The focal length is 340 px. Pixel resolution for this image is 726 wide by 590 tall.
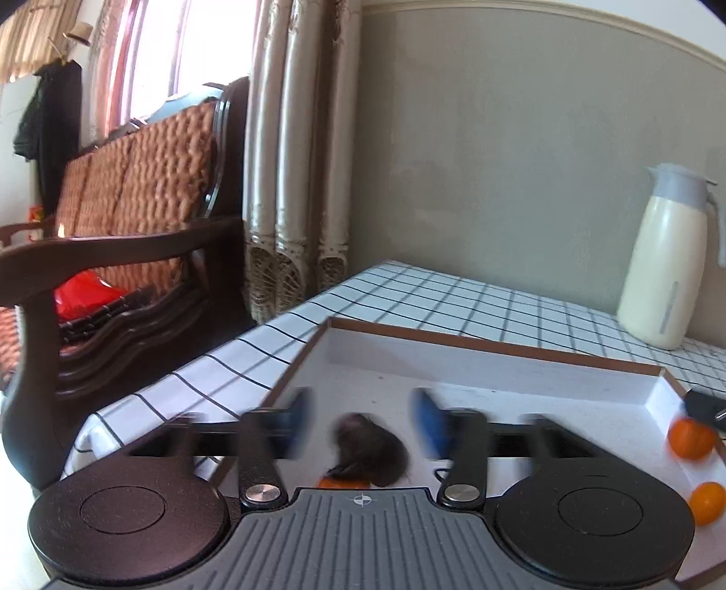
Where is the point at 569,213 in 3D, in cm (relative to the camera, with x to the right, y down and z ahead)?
(34.2, -16.5, 46.8)

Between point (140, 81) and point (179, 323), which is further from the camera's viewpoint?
point (140, 81)

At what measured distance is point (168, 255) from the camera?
50.3 centimetres

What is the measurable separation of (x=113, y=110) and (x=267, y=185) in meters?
1.422

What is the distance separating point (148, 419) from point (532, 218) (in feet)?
1.911

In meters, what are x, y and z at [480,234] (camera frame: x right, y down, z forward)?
(0.203, -0.136, 0.554)

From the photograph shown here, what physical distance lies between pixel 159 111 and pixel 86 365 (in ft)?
2.544

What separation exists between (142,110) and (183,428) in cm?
174.3

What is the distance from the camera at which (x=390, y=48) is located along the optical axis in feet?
1.661

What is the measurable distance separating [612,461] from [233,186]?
0.704 meters

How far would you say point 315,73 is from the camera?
1.560ft

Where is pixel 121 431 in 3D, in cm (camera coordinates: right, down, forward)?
(-16.8, 8.2, 18.1)

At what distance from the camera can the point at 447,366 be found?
266 millimetres

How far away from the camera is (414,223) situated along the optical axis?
0.605m

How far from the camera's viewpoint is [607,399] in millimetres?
241

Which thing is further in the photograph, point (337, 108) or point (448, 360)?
point (337, 108)

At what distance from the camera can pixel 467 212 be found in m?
0.553

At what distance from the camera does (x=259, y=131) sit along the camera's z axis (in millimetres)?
514

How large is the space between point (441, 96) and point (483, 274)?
332mm

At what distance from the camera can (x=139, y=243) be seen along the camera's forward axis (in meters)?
0.437

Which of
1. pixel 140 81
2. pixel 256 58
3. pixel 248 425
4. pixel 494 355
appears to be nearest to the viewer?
pixel 248 425

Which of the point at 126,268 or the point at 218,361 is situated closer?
the point at 218,361

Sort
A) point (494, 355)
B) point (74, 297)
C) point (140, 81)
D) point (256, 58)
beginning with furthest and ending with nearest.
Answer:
point (140, 81) > point (74, 297) > point (256, 58) > point (494, 355)
